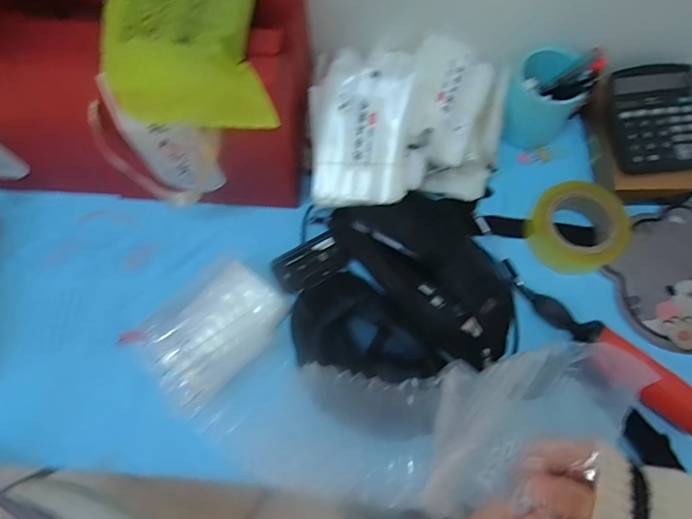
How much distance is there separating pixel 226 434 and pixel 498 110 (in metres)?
0.546

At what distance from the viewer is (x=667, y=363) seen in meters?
0.572

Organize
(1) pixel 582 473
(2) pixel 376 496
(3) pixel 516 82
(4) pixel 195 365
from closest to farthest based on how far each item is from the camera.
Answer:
(1) pixel 582 473 → (2) pixel 376 496 → (4) pixel 195 365 → (3) pixel 516 82

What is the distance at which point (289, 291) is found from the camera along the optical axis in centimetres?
58.5

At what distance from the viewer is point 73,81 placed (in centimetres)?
49.0

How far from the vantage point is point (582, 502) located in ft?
0.841

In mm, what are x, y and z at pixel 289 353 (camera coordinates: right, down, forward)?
(-70, 117, 551)

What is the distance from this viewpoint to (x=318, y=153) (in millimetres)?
562

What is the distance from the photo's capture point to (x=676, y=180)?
59.2cm

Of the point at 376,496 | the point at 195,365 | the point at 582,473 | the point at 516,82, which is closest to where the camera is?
the point at 582,473

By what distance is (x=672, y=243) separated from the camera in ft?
2.028

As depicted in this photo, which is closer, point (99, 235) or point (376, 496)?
point (376, 496)

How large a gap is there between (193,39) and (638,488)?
1.541 feet

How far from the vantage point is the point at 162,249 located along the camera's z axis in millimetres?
642

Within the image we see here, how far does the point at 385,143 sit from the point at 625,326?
39.8 centimetres

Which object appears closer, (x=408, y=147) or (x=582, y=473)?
(x=582, y=473)

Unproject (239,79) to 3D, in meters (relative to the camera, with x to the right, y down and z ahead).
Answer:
(-0.100, -0.170, 0.416)

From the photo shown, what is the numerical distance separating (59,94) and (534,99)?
1.906 feet

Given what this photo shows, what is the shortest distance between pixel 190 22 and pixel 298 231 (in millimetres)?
311

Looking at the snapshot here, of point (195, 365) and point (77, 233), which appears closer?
point (195, 365)

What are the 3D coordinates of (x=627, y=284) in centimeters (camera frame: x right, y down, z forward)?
(39.0, 3.5, 61.0)

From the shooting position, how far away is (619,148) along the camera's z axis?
638 mm

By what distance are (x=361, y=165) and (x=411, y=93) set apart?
0.109m
